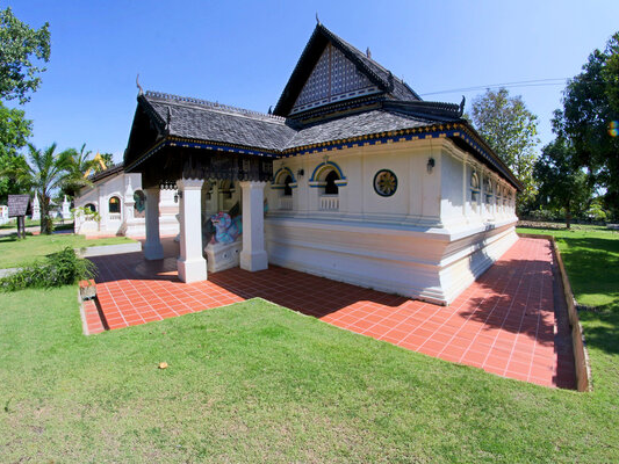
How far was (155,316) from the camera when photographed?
6725mm

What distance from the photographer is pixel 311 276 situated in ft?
32.6

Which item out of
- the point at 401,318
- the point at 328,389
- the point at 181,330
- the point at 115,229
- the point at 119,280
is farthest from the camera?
the point at 115,229

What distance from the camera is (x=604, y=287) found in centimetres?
798

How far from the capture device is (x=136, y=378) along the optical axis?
3.98 metres

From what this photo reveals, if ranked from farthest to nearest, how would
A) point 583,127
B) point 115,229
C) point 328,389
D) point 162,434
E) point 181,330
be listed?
point 115,229
point 583,127
point 181,330
point 328,389
point 162,434

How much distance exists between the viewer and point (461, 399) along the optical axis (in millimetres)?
3575

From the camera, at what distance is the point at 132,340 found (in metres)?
5.14

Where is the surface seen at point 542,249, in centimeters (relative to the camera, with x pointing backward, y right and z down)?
(-1734, 1217, 93)

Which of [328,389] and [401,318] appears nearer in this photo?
[328,389]

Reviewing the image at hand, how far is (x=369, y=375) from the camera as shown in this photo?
13.4 feet

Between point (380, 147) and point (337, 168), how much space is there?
1.48 metres

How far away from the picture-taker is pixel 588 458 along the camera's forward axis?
2.69 metres

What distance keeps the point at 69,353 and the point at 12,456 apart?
6.70 ft

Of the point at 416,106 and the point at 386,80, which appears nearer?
the point at 416,106

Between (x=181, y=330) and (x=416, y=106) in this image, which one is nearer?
(x=181, y=330)

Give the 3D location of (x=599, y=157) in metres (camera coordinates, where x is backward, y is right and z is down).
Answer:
(-12.17, 10.62, -2.75)

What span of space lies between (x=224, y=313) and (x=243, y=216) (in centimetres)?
478

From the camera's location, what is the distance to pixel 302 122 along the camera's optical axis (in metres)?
12.5

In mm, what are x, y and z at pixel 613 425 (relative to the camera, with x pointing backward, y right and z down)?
(-3066, 2802, 1780)

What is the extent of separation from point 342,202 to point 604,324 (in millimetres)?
6056

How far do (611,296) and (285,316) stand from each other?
6995mm

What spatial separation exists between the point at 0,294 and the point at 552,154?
4092 cm
